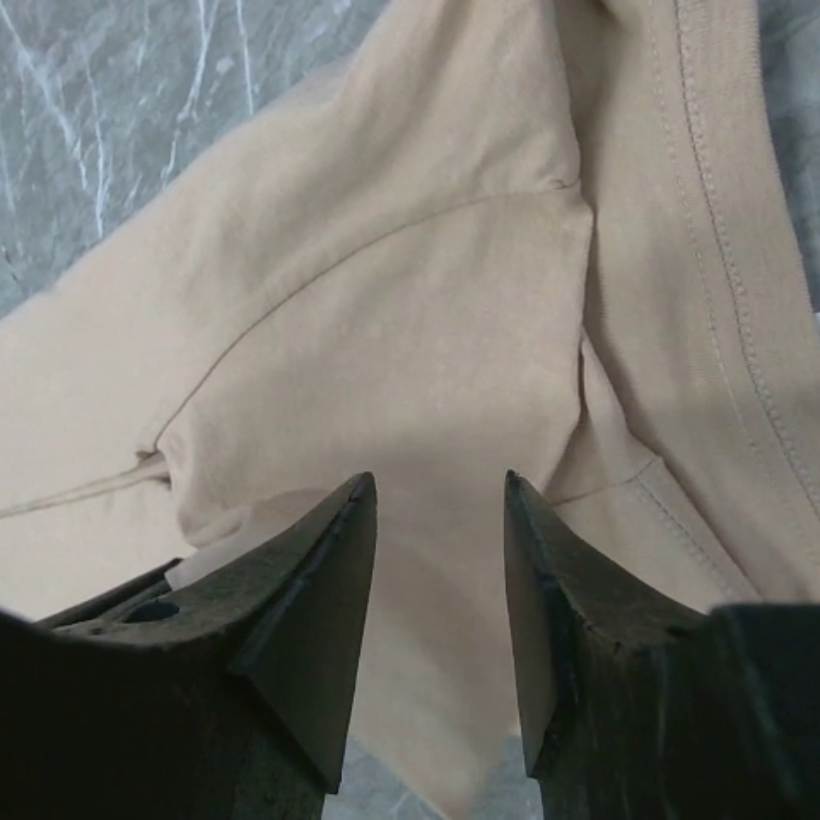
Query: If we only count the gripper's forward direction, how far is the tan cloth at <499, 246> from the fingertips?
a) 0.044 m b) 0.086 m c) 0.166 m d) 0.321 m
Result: b
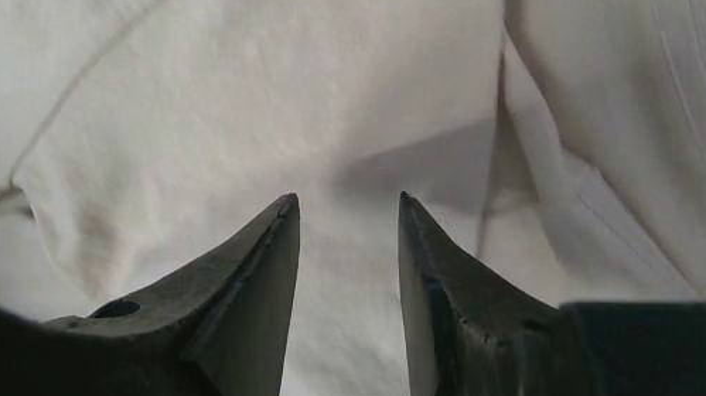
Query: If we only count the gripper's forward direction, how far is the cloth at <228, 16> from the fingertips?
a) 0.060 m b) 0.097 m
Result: a
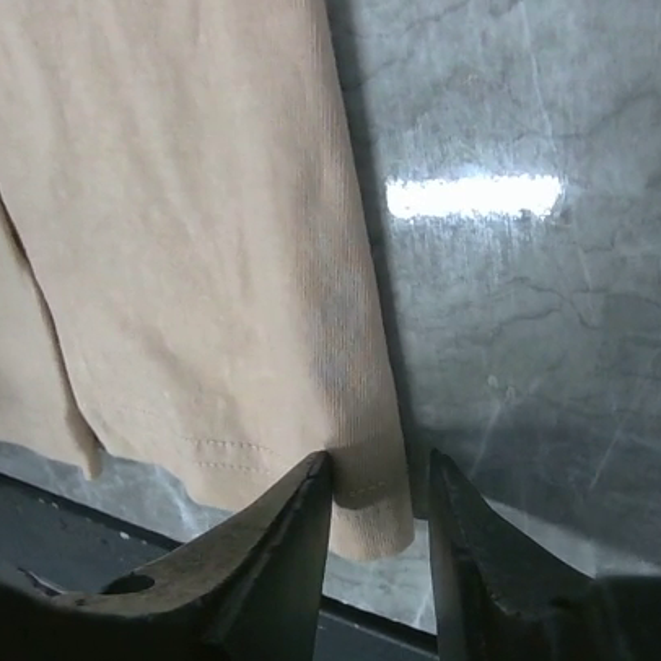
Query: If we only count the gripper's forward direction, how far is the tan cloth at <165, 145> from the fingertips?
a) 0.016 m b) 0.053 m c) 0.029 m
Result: b
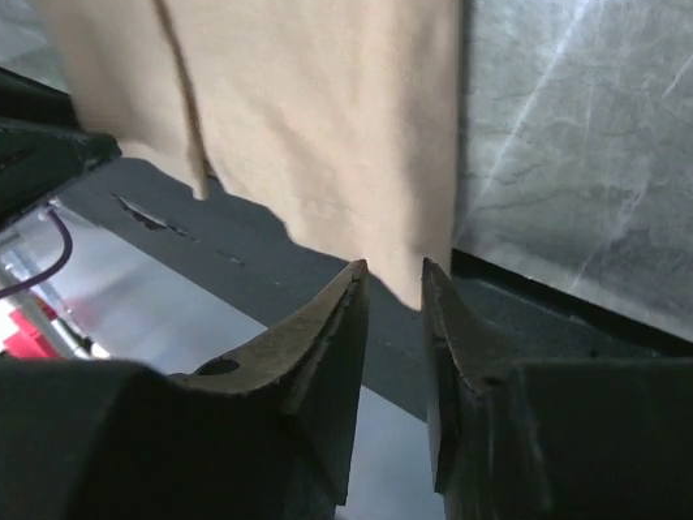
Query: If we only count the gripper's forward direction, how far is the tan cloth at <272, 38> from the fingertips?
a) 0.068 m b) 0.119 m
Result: a
